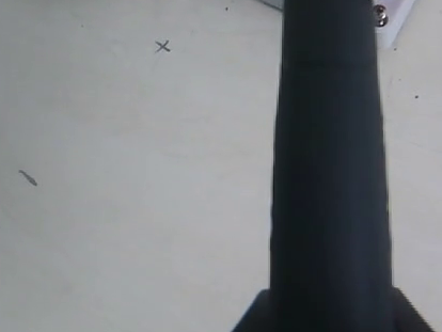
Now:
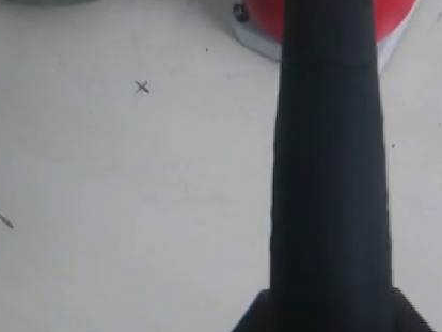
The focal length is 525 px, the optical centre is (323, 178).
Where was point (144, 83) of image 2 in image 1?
[165, 43]
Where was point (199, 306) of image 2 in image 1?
[220, 262]
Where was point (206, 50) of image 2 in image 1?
[226, 9]
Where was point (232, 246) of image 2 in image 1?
[253, 201]
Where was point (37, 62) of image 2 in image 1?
[61, 25]
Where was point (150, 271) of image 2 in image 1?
[171, 227]
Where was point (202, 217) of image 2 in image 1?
[223, 173]
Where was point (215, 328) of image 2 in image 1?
[236, 283]
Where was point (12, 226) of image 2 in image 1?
[36, 184]
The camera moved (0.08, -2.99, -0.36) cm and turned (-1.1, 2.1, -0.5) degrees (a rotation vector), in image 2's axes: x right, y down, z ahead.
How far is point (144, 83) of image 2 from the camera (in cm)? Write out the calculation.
Match in image 1: (165, 43)
Lens distortion: small
With the camera's turn undone = (165, 43) rotated by (1.1, -2.1, 0.5) degrees = (144, 29)
Disparity in y = 29 − 83 = -54 px
Pixels from centre = 29 − 178 = -149 px
Depth = (focal length × move down − pixels from centre × move ahead) / disparity = (525 × (-2.99) − (-149) × (-0.36)) / (-54) = (-1569.75 − 53.64) / (-54) = -1623.39 / (-54) = 30.1 cm
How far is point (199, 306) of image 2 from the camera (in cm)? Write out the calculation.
Match in image 1: (220, 262)
Lens distortion: small
With the camera's turn undone = (220, 262) rotated by (1.1, -2.1, 0.5) degrees = (199, 251)
Disparity in y = 251 − 306 = -55 px
Pixels from centre = 251 − 178 = 73 px
Depth = (focal length × move down − pixels from centre × move ahead) / disparity = (525 × (-2.99) − 73 × (-0.36)) / (-55) = (-1569.75 − (-26.28)) / (-55) = -1543.47 / (-55) = 28.1 cm
